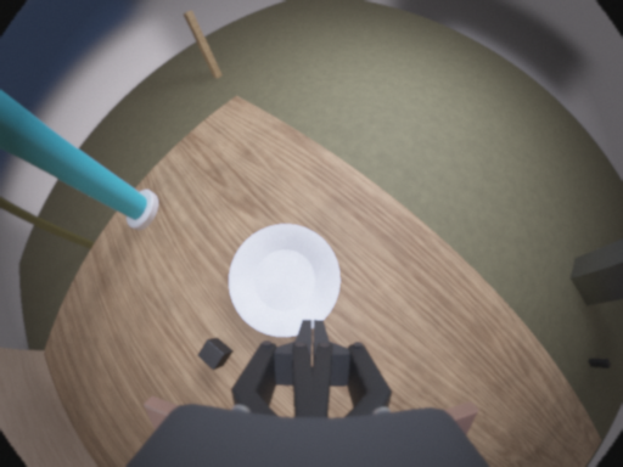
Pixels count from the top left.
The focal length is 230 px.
Q1. The block at (214, 353) and point (436, 245): distance? Answer in m. Round it. Leave out the unit.
A1. 0.37

Q2. Next: point (167, 271) or point (393, 315), which is closer to the camera?
A2. point (393, 315)

Q3. Camera distance of the plate at (284, 279)? Answer in m. Round it. Leave out the unit.
A3. 0.33

